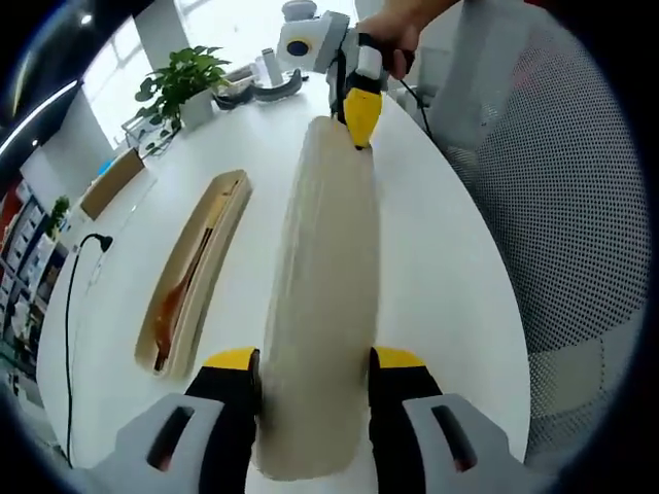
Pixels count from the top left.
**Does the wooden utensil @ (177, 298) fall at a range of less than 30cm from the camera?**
Yes.

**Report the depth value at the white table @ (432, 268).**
14.7cm.

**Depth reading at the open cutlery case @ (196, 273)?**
16.0cm.

